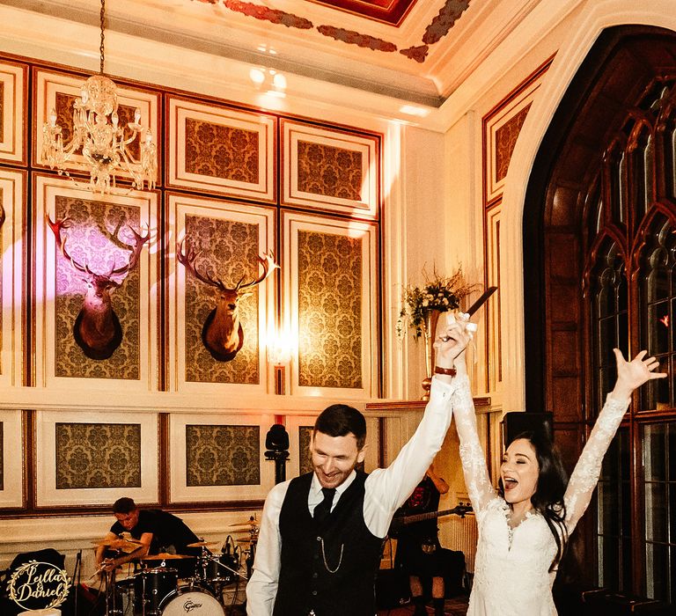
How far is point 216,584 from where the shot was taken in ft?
19.0

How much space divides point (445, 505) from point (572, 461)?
5.47 feet

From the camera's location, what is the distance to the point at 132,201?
7066mm

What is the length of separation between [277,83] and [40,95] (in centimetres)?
224

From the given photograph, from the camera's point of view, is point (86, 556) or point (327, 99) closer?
point (86, 556)

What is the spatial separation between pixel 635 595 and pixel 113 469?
4369 millimetres

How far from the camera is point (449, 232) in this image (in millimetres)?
8188

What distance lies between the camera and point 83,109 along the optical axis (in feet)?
17.3

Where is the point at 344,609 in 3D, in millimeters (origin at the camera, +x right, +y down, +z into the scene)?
(21, 944, 2361)

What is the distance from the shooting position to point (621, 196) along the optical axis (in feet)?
20.1

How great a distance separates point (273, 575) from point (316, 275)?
545 centimetres

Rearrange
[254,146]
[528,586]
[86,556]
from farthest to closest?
[254,146] > [86,556] > [528,586]

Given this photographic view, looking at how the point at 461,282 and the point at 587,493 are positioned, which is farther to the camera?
the point at 461,282

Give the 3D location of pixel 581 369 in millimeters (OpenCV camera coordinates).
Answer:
(2092, 526, 6484)

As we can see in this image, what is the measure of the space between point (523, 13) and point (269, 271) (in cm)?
333

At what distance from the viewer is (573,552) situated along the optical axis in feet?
9.46

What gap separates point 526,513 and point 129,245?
5.11 metres

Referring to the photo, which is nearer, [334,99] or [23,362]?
[23,362]

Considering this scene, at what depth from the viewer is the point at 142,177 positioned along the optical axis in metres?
5.47

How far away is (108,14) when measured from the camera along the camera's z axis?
699 cm

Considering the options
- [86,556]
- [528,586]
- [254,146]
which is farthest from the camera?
[254,146]

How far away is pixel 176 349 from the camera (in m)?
7.07

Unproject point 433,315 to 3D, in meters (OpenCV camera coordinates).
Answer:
(0.95, 0.07, 7.47)
